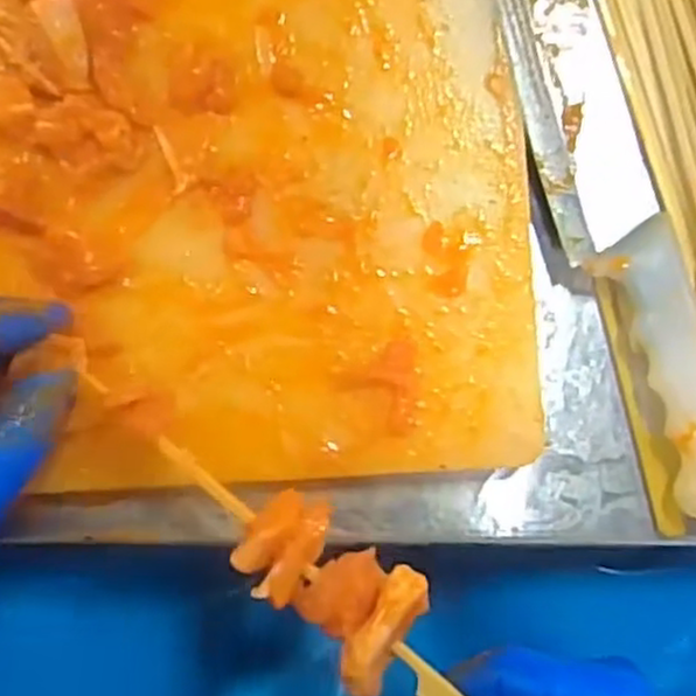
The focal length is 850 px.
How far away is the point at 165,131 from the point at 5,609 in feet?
0.68

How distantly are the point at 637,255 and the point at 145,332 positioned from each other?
0.631 feet

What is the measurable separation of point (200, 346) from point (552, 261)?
0.14 meters

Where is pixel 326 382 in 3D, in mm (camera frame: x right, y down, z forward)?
(-8, 13, 320)

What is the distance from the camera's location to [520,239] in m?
0.33

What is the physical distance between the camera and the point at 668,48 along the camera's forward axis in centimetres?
34.6

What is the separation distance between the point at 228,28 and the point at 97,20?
4.9 centimetres

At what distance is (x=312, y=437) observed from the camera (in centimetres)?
31.7

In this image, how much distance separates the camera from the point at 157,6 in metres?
0.33

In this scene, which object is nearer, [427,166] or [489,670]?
[489,670]

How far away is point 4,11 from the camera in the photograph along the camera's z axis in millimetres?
320

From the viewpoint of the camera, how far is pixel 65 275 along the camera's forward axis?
1.037 ft

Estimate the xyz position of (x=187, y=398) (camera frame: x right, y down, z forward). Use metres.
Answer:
(-0.058, 0.018, 0.317)

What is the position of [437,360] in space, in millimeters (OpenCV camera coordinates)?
(35, 5, 321)

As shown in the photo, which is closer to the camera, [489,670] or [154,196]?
[489,670]

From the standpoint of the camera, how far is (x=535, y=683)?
0.929 feet

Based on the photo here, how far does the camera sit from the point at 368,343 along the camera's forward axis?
1.058 feet

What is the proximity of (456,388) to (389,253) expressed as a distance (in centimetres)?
5.8

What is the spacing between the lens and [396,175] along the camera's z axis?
33.1 centimetres

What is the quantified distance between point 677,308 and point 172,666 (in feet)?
0.85
